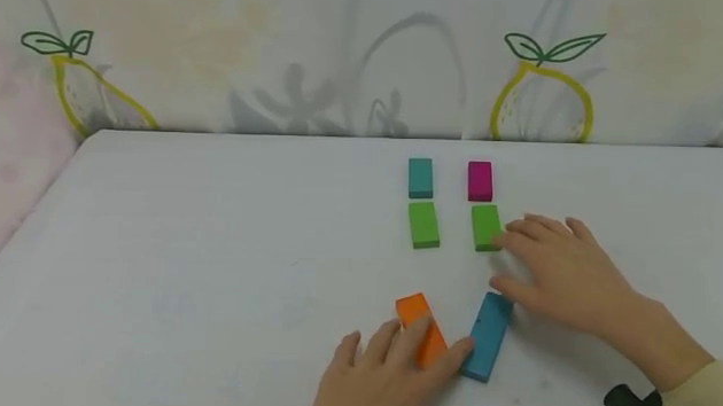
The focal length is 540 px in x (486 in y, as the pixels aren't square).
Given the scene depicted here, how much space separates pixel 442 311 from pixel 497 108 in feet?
0.97

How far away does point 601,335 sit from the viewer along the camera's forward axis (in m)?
0.40

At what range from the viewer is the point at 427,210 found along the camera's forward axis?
607 millimetres

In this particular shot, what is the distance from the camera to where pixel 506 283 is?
486 mm

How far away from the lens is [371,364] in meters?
0.44

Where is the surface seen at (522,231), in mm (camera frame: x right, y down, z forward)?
(155, 31, 506)

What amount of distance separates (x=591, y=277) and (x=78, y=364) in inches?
17.78

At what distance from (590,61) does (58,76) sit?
0.64 m

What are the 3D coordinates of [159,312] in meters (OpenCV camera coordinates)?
(-0.184, 0.112, 0.564)

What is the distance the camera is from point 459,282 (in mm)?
549

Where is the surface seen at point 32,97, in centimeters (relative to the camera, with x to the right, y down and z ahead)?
(-36.2, -13.5, 67.5)

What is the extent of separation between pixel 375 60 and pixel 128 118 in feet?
1.13

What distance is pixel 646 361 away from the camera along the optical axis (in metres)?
0.38

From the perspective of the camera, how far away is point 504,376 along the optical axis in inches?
18.88

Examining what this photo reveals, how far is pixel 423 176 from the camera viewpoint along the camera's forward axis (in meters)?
0.64

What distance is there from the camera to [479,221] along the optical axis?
0.58m
